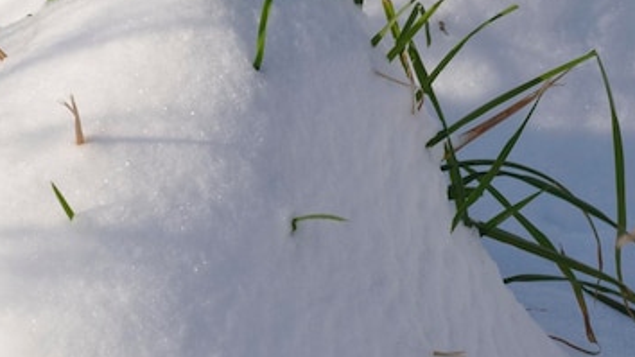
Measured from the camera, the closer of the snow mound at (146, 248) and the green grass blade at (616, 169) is the snow mound.
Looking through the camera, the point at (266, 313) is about 944 millimetres away.
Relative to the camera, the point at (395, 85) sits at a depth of 1070 millimetres.
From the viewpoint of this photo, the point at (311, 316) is 960 millimetres away.
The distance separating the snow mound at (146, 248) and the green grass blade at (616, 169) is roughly 340 millimetres.
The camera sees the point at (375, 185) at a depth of 1028 millimetres.
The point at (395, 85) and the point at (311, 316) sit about 165 millimetres from each other.
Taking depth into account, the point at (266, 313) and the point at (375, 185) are 116 millimetres apart.
